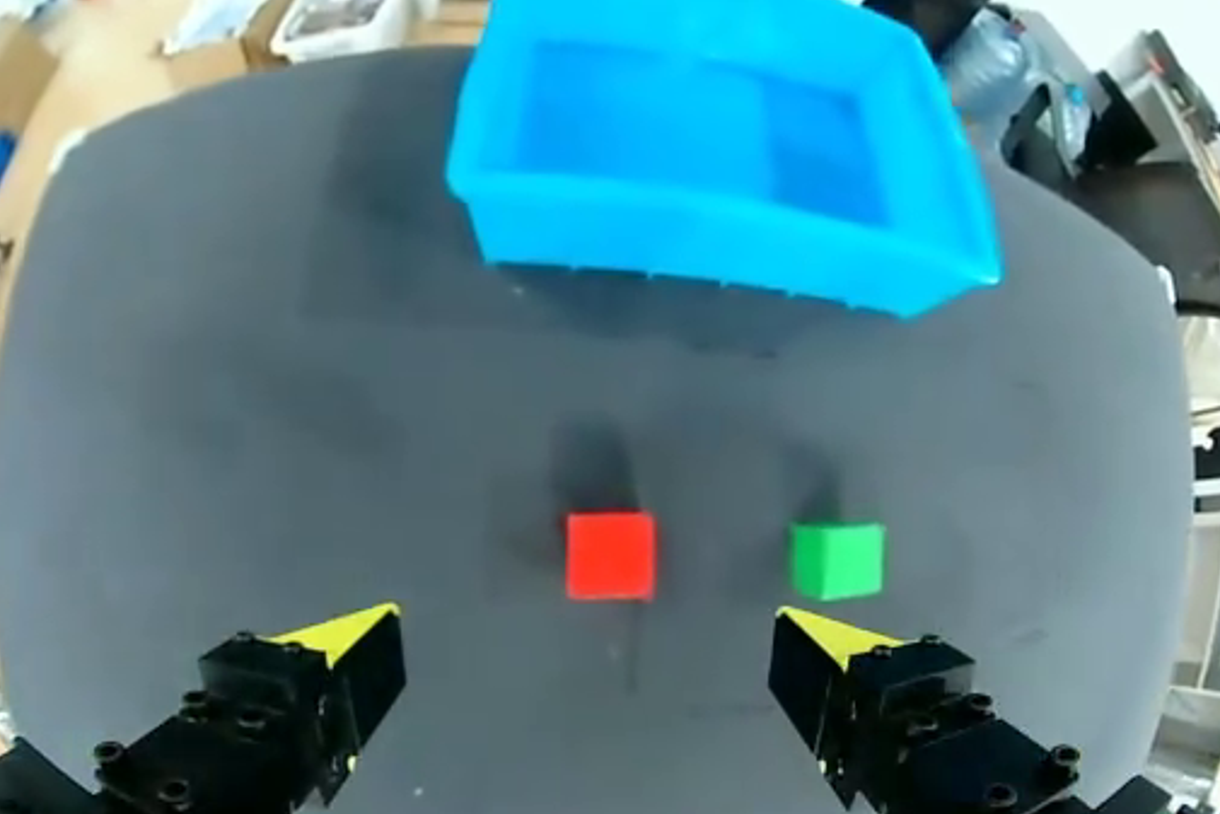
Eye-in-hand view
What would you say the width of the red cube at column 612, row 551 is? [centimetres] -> roughly 3.2 cm
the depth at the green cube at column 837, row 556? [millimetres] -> Roughly 183 mm.
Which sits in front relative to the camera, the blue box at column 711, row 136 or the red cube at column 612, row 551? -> the red cube
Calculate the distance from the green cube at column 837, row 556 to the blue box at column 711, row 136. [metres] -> It's about 0.214 m.
